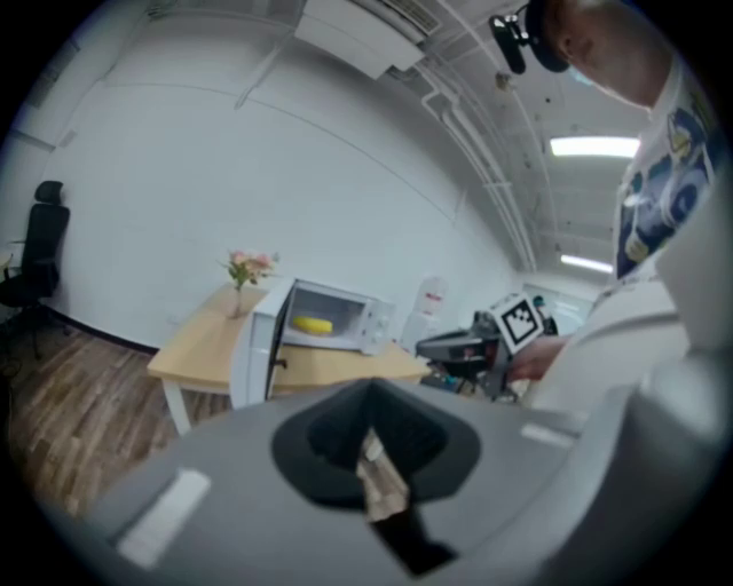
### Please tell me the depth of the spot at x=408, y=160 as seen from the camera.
Estimated at 156.5 cm.

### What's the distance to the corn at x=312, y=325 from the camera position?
That's 64.2 cm.

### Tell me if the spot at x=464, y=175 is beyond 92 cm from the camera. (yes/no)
Yes

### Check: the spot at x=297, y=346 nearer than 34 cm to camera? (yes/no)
No

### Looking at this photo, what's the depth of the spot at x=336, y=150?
119.9 cm, roughly.

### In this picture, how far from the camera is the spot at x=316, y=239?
The spot at x=316, y=239 sits about 130.9 cm away.

